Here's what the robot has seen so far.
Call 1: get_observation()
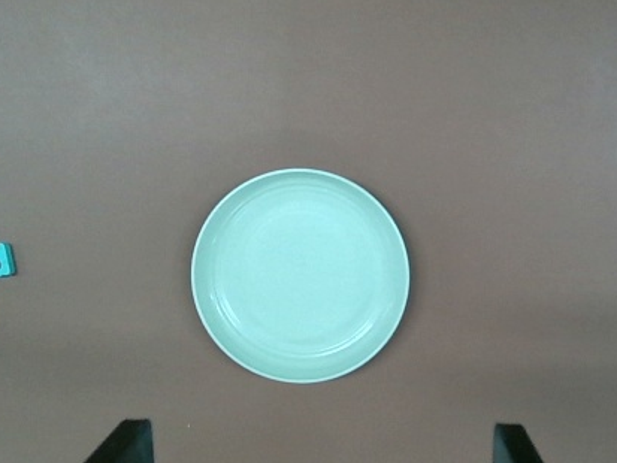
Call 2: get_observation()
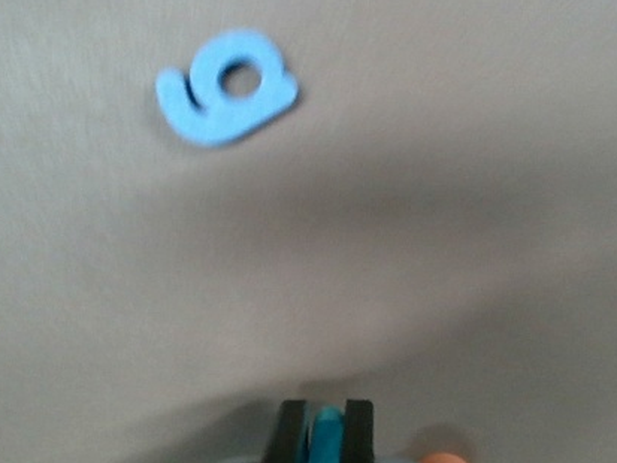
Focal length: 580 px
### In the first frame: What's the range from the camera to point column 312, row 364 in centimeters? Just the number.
55.2

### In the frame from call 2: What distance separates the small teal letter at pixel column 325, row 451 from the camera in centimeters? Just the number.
15.5

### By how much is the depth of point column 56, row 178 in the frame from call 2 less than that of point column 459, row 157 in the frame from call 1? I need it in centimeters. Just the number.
36.5

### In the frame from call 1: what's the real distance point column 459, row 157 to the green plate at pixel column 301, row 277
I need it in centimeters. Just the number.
18.6

